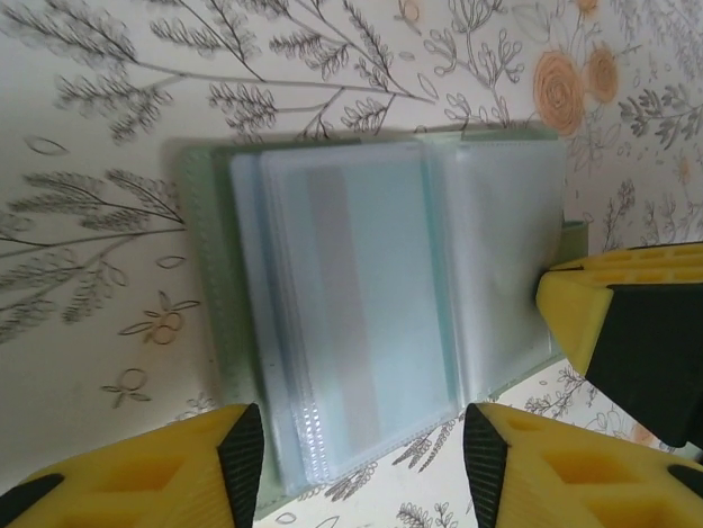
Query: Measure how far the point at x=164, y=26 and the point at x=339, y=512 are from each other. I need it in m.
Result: 0.152 metres
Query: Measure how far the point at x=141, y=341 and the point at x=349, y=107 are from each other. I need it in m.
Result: 0.092 metres
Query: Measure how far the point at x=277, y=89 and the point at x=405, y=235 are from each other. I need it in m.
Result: 0.059 metres
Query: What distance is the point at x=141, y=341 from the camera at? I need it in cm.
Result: 11.0 centimetres
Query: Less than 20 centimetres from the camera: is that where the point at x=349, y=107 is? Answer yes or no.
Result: yes
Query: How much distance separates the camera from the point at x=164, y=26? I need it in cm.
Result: 11.0 centimetres
